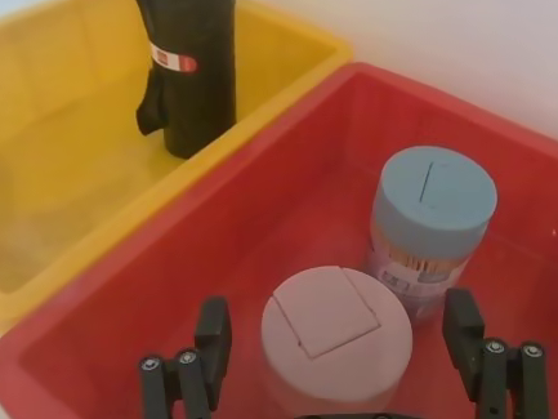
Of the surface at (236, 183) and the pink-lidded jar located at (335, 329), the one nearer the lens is the pink-lidded jar located at (335, 329).
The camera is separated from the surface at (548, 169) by 243 millimetres.
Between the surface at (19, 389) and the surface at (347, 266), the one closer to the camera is the surface at (19, 389).
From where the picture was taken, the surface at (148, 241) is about 199 millimetres away.
